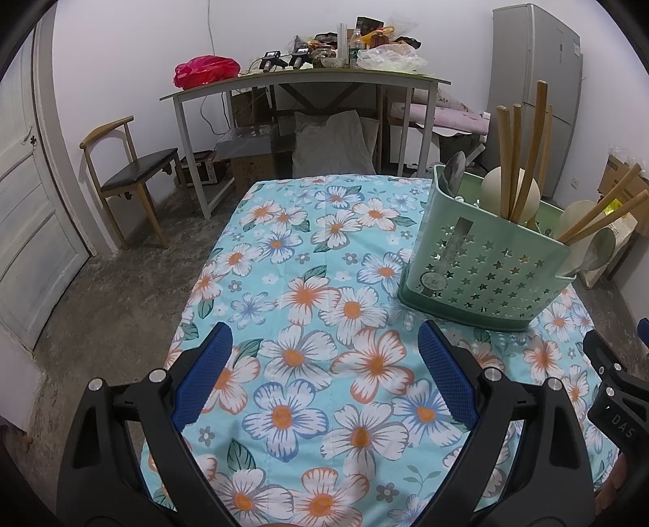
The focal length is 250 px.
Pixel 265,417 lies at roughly 7 inches from the camera.
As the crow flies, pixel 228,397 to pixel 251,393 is 1 inch.
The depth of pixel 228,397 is 7 inches.
